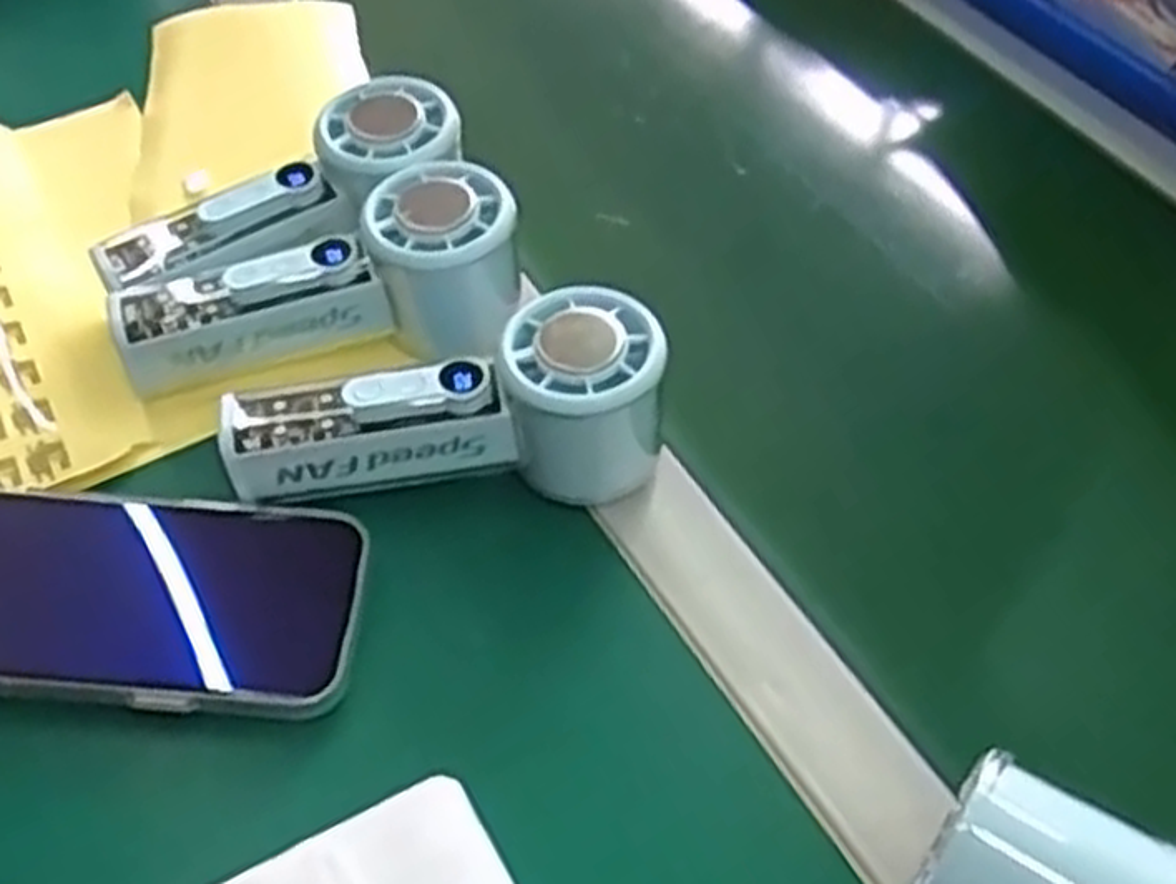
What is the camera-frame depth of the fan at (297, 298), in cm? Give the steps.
Edge pixels: (108, 303), (517, 254)
Real size across the line of sight ≈ 15.7 cm
Size in pixels = sqrt((517 - 108)^2 + (303 - 254)^2) = 412 px
Focal length ≈ 1230 px
Distance from the camera = focal length * real size / size in pixels = 1230 * 15.7 / 412 = 46.9 cm
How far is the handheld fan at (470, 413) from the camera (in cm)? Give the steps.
Edge pixels: (221, 399), (658, 405)
Real size across the line of sight ≈ 15.4 cm
Size in pixels = sqrt((658 - 221)^2 + (405 - 399)^2) = 437 px
Distance from the camera = focal length * real size / size in pixels = 1230 * 15.4 / 437 = 43.3 cm
